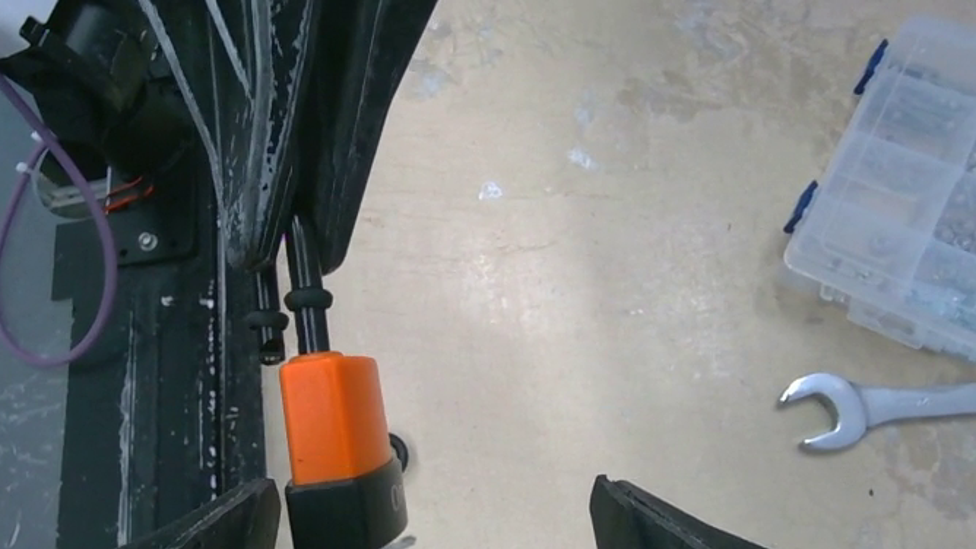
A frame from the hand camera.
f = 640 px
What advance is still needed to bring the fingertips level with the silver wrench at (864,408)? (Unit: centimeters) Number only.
17.4

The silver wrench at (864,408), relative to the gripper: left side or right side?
right

